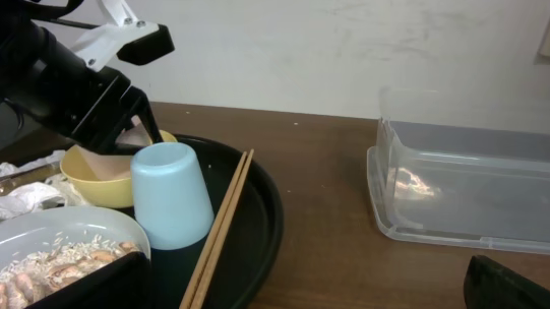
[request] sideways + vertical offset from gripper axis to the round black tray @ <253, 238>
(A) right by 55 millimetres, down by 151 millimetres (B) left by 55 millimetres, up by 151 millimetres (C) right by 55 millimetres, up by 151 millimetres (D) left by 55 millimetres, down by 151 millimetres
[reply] D
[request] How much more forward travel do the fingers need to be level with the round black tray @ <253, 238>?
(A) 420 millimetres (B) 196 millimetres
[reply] B
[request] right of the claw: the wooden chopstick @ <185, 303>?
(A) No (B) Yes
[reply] A
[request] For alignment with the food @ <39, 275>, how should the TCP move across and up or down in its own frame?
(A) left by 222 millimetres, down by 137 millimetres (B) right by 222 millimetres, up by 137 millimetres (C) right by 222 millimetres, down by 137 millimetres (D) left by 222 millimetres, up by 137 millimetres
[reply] A
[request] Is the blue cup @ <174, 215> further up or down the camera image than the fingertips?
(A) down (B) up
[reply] B
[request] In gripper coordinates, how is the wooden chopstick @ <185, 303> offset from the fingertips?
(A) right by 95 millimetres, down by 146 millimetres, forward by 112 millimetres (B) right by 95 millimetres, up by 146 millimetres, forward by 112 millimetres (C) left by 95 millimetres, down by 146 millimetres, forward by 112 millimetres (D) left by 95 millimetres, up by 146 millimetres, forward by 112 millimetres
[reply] C
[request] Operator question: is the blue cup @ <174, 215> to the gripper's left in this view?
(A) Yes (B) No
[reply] A
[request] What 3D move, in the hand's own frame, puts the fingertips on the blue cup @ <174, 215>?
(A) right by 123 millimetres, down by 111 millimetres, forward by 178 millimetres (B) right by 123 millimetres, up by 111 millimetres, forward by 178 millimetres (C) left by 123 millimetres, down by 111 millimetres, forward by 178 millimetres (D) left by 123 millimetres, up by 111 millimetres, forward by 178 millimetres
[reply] C
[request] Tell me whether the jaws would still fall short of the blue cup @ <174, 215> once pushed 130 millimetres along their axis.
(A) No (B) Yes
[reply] B
